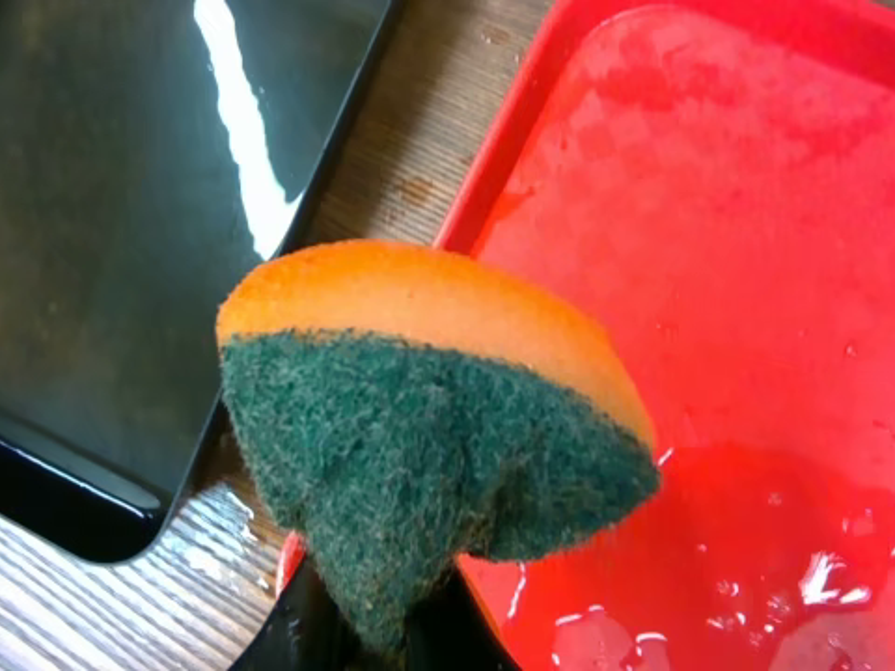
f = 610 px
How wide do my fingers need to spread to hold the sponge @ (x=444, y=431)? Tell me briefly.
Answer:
Probably around 4.5 centimetres.
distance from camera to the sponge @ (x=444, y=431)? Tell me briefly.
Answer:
6.5 centimetres.
